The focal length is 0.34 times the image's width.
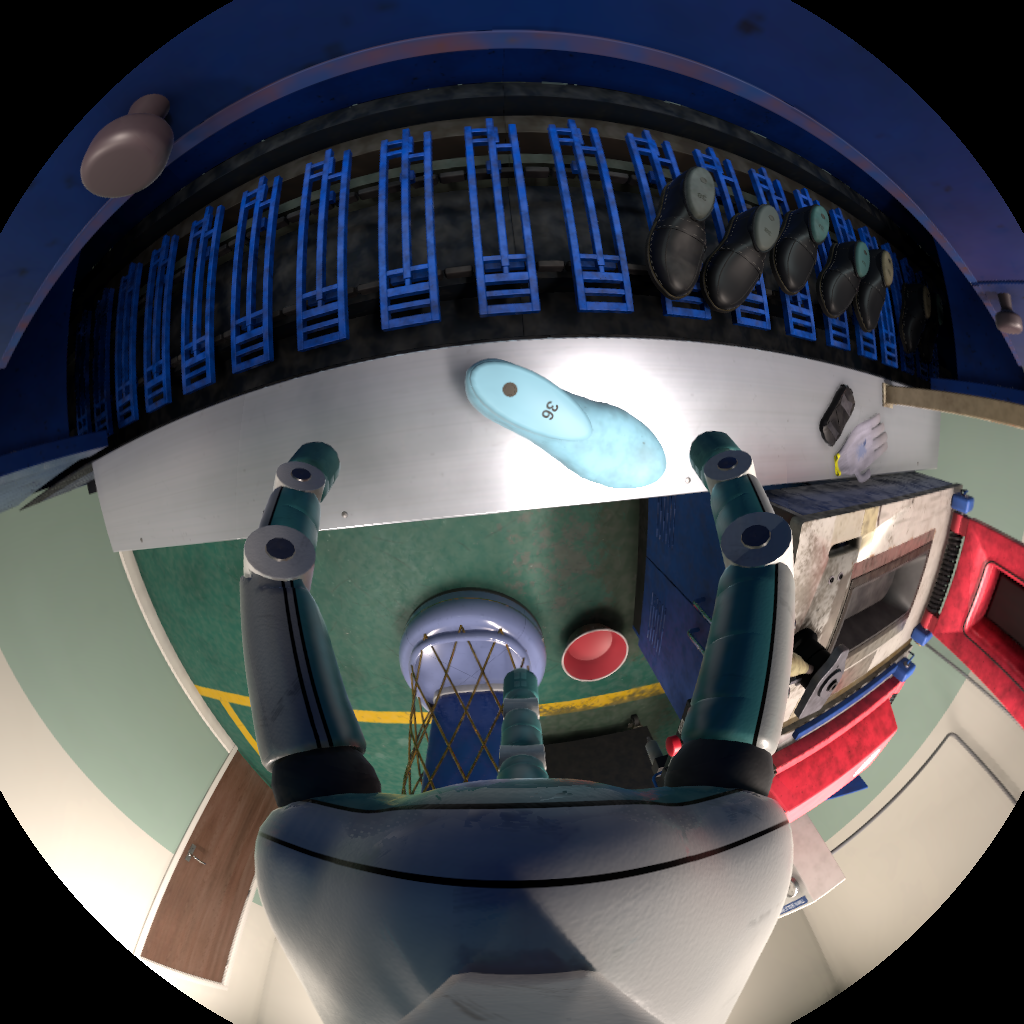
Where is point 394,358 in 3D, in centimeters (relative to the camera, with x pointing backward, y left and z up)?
(-32.8, 12.2, 16.0)

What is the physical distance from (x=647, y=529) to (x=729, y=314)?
2.615 feet

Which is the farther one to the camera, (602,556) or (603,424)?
(602,556)

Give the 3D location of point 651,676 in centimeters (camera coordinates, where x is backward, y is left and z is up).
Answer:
(-152.0, -69.3, -81.7)

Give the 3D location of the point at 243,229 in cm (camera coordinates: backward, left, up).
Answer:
(-34.9, 48.3, 50.8)

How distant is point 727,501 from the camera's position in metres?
0.081

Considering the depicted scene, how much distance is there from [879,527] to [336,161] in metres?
1.084

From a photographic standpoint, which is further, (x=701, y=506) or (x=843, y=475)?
(x=701, y=506)

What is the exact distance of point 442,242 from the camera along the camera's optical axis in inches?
20.05

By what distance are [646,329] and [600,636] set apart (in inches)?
48.32

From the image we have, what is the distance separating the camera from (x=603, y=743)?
145.4cm

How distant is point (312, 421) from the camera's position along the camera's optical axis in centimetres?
34.0

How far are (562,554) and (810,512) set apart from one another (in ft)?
3.299

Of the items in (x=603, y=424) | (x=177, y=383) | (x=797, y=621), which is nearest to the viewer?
(x=603, y=424)

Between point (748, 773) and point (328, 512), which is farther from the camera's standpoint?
point (328, 512)

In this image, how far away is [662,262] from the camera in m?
0.383

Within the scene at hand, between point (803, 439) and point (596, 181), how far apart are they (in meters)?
0.600

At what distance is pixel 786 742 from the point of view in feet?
1.417

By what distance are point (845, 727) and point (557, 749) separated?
137.3 centimetres

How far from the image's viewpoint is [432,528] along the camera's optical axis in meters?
1.241

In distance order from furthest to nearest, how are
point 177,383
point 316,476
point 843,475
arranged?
point 177,383, point 843,475, point 316,476

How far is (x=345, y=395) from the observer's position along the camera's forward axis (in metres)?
0.336

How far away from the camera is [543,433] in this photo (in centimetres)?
28.6
